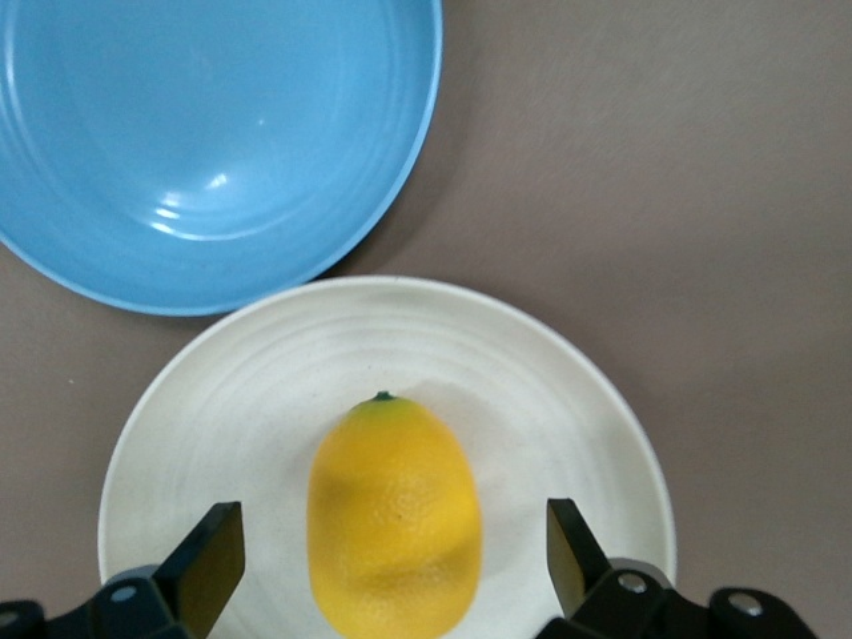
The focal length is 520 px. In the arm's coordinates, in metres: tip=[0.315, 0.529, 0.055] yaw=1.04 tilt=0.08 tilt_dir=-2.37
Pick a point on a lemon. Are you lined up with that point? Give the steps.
Lemon: pixel (394, 517)
Going straight down, the gripper lands at: (395, 507)
Offset right in the image ≈ 0.000 m
Offset up in the image ≈ -0.002 m
Image right, in the arm's axes = (cos(yaw), sin(yaw)) = (cos(1.04), sin(1.04)) = (0.506, 0.862)
Image up, in the arm's axes = (-sin(yaw), cos(yaw)) = (-0.862, 0.506)
Move = offset right × image right + offset up × image up = 0.000 × (0.506, 0.862) + (-0.002) × (-0.862, 0.506) = (0.002, -0.001) m
Target = tip + move = (0.315, 0.529) + (0.002, -0.001) = (0.317, 0.528) m
Distance to move = √(0.002² + (-0.001)²) = 0.002 m
Lined up (within 0.02 m)? 0.002 < 0.02, so yes
